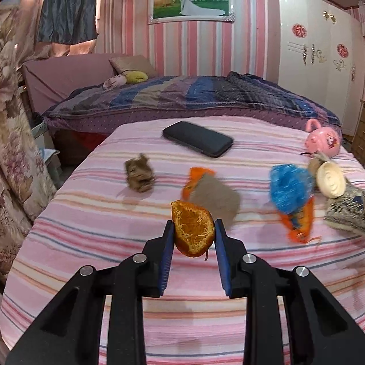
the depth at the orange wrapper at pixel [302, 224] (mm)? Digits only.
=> 190
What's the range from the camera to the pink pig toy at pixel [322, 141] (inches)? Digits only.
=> 12
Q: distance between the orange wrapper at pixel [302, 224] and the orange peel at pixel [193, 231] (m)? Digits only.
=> 0.16
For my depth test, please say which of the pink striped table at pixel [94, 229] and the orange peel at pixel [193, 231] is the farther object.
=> pink striped table
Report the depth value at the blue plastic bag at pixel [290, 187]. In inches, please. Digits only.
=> 7
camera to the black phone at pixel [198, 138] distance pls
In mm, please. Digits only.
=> 369
